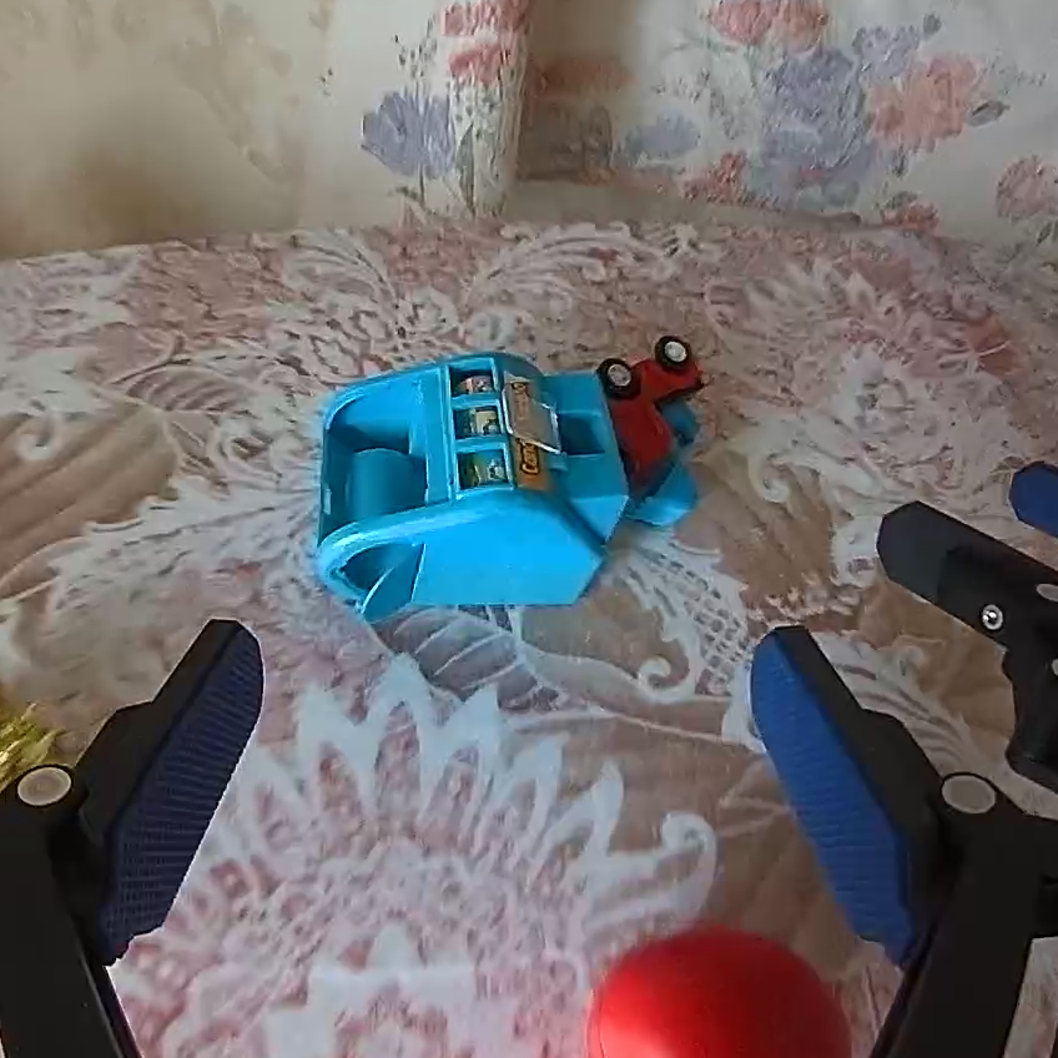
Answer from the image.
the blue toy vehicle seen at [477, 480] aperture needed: 69 mm.
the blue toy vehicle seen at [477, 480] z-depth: 182 mm.
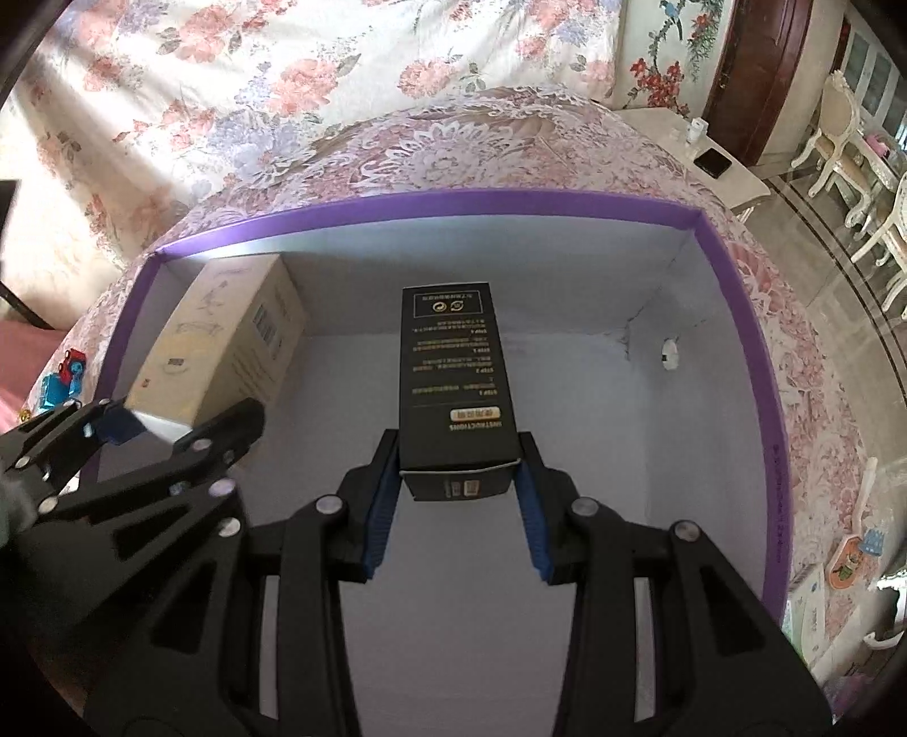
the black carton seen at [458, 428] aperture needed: 37 mm.
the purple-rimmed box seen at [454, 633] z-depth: 149 mm.
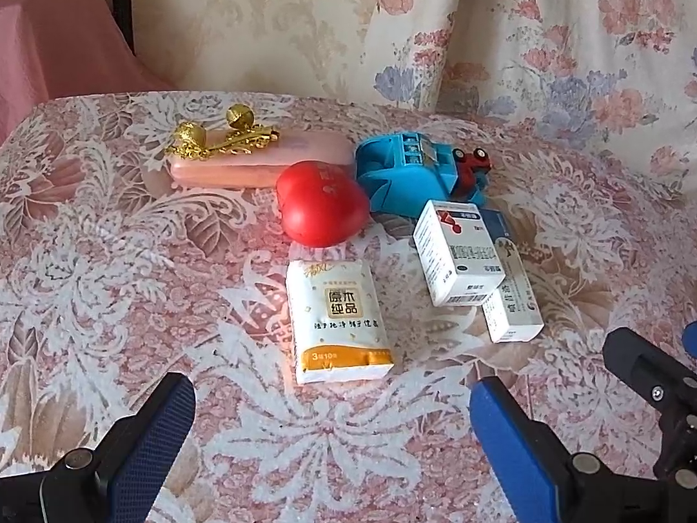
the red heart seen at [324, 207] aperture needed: 61 mm.
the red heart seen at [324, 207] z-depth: 251 mm.
